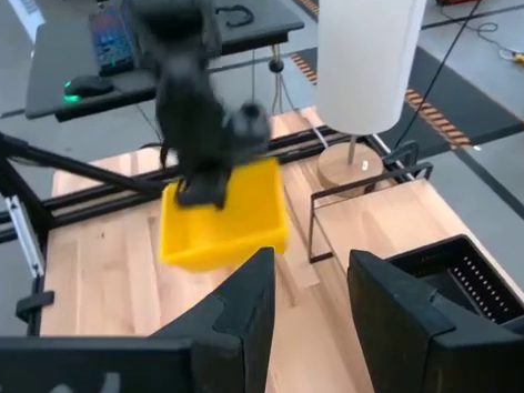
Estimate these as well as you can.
Give the horizontal offset in the image from the fingertips to the black basket near column 447, row 263. Answer: 0.204 meters to the right, approximately.
How far is it, along the gripper's heading, from the fingertips to the black basket near column 447, row 263? Answer: 0.311 meters in the pointing direction.
In its own camera frame, must the tool tip rise or drop to point straight at the black basket near column 447, row 263? Answer: Looks like down.
